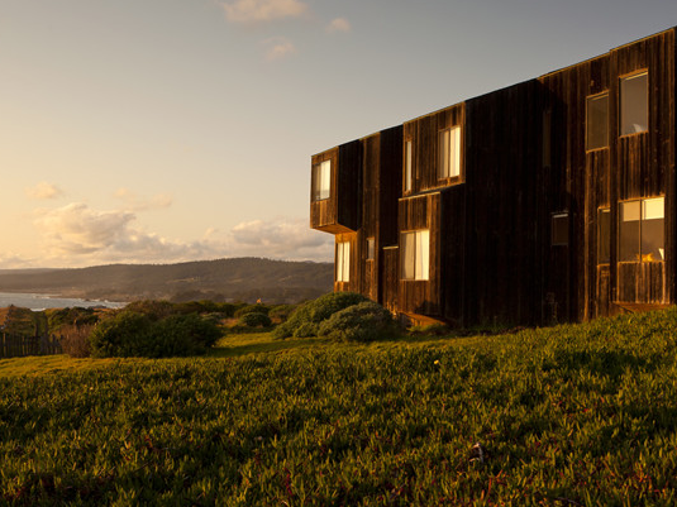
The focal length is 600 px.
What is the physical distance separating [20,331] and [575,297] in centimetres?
2343

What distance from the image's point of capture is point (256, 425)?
737 cm

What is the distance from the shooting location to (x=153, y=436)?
7.20m

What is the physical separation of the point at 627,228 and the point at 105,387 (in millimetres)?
14997

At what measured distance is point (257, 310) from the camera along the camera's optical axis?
34.4 meters

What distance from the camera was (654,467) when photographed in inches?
210

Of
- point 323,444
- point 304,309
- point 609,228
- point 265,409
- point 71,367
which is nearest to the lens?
point 323,444

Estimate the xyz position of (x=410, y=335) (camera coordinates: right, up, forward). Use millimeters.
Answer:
(2313, -2655, 19704)

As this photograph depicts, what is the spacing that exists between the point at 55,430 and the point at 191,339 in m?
9.44

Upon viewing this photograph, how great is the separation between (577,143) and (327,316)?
10.2 meters

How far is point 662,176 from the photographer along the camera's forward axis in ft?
55.7

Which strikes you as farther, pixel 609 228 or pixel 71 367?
pixel 609 228

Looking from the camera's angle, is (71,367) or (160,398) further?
(71,367)

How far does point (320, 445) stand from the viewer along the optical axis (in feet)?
21.6

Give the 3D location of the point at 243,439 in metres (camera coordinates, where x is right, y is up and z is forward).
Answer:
(-1.11, -2.15, 6.98)

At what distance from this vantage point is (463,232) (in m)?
21.5

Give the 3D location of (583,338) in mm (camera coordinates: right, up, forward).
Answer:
(4665, -1608, 11793)

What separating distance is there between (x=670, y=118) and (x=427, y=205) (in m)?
8.10

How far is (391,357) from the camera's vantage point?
11092 mm

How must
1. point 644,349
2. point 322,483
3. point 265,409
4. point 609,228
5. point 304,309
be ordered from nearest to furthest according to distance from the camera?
1. point 322,483
2. point 265,409
3. point 644,349
4. point 609,228
5. point 304,309

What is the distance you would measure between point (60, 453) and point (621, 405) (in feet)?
20.9

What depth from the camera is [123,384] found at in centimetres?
1005

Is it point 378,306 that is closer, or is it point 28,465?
point 28,465
